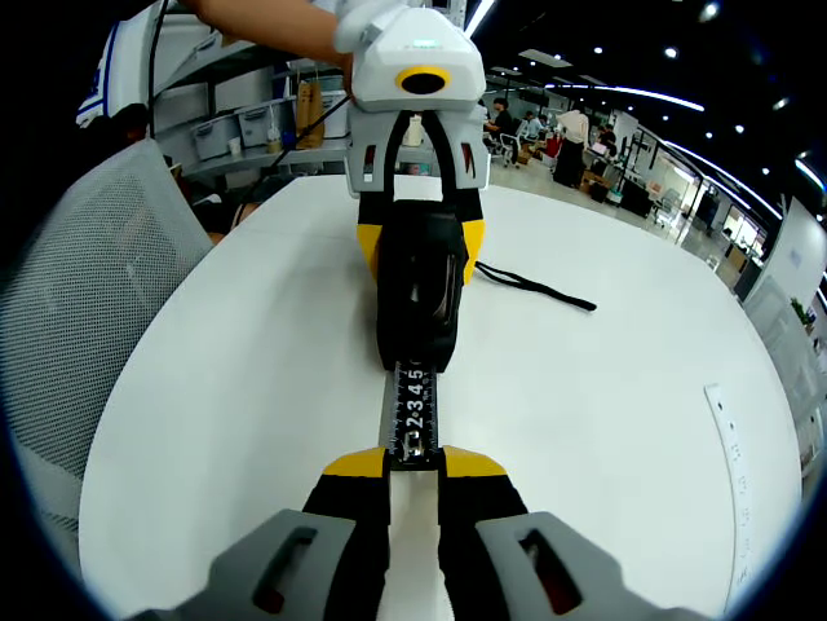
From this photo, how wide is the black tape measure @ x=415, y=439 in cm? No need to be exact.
2 cm
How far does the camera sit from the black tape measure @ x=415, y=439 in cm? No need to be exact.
12 cm
